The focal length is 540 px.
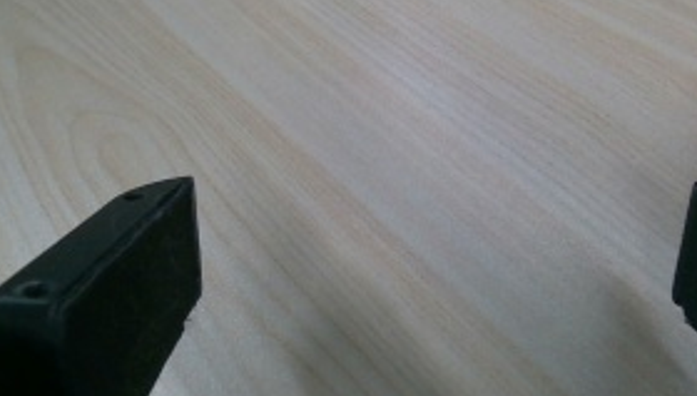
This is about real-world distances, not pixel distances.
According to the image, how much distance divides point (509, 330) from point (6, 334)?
0.287 ft

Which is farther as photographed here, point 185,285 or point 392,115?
point 392,115

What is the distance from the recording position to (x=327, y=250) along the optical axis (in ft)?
0.42

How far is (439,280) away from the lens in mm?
119

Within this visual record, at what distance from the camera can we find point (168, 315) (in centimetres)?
8.3

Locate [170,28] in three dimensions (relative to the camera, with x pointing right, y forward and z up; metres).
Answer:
(-0.054, 0.166, 0.052)

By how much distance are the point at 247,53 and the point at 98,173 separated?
0.170 ft

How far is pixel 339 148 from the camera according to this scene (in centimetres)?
13.8

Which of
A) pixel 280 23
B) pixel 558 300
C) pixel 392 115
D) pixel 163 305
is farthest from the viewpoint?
pixel 280 23

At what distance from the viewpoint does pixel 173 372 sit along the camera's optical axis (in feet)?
0.40

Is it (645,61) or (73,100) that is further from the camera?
(73,100)

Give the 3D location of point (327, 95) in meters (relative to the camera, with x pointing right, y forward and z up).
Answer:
(-0.005, 0.145, 0.028)

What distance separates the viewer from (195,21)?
0.542 ft

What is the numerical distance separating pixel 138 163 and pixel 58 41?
5.9cm

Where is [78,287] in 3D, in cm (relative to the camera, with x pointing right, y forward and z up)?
(-3.0, 6.3, -1.0)

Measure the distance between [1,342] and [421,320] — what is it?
7.7 centimetres

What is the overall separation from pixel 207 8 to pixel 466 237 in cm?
10.7

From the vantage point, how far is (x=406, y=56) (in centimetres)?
14.6

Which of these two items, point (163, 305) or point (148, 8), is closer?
point (163, 305)

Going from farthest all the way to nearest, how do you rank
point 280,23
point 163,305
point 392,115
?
point 280,23 → point 392,115 → point 163,305

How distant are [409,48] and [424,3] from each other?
1.7 centimetres

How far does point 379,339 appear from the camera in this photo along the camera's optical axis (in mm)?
117

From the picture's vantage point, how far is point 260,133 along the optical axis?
144 mm
